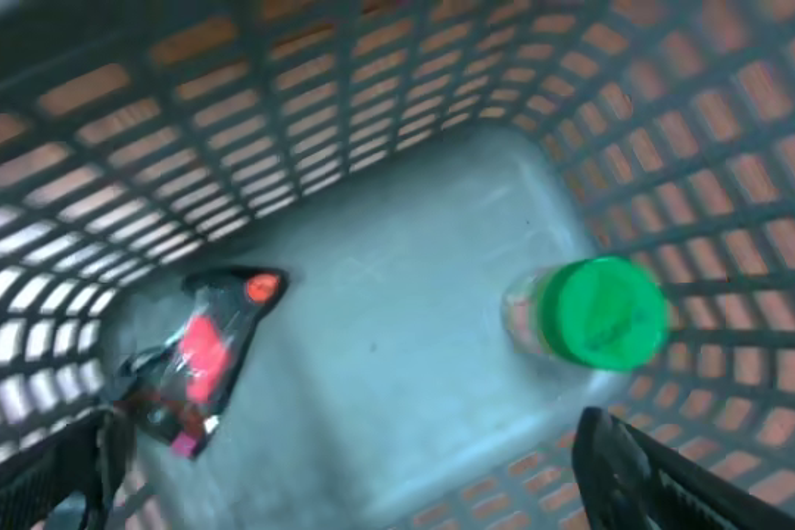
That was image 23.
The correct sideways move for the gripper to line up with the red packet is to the left.
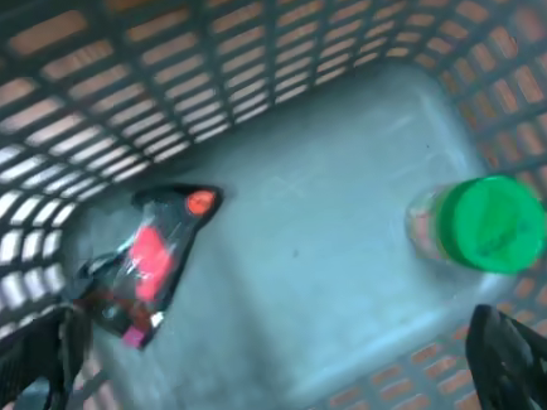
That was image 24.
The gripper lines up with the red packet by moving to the left.
